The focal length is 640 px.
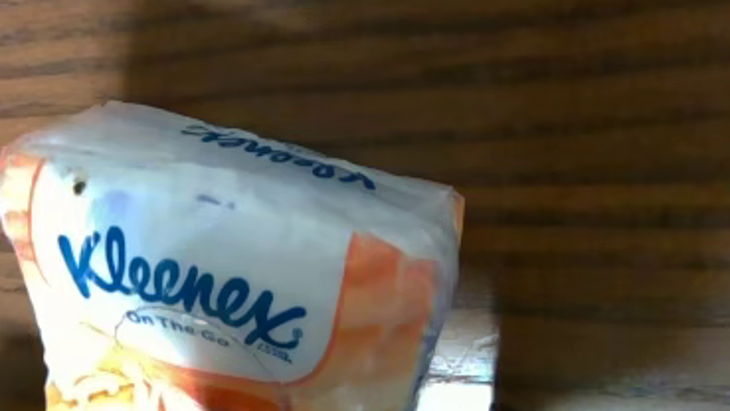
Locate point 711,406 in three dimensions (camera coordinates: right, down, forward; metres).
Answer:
(0.046, 0.027, 0.085)

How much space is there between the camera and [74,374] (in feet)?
0.29

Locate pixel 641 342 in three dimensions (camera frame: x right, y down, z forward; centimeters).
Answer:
(3.6, 1.8, 8.5)

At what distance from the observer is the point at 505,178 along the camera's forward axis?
0.09 m

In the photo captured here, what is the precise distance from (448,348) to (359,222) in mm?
32

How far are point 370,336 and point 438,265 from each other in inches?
0.44

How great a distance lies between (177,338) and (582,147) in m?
0.06

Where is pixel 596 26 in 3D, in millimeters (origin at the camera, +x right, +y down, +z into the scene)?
(27, -21, 78)

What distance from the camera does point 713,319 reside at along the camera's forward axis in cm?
8.2

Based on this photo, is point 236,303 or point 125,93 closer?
point 236,303

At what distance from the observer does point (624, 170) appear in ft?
0.27

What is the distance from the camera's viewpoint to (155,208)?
0.07 meters

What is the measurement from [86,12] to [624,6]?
7.4 cm

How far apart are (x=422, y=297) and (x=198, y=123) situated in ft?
0.13

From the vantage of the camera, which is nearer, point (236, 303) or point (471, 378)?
point (236, 303)

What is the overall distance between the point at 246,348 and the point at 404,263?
0.072 ft

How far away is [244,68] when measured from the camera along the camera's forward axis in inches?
3.55

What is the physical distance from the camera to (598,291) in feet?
0.28

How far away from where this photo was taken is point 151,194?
0.07m

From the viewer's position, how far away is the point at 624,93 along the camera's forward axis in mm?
79
